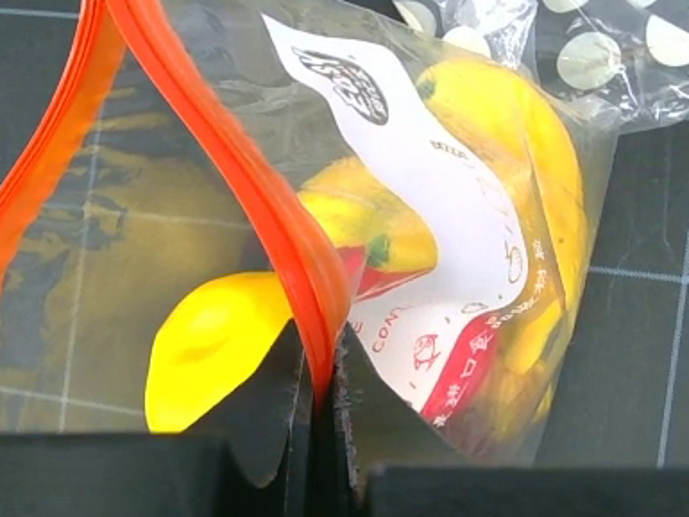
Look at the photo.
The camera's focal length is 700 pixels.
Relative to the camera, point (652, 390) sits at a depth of 348 millimeters.
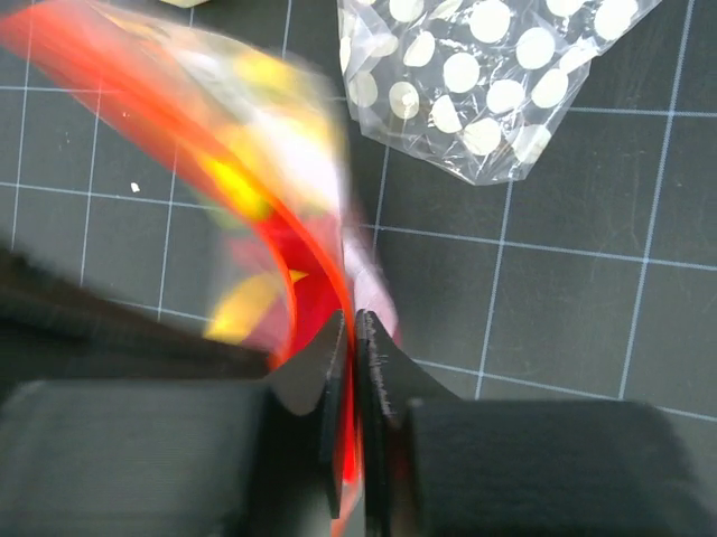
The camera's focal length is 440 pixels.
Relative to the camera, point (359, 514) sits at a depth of 387 millimeters.
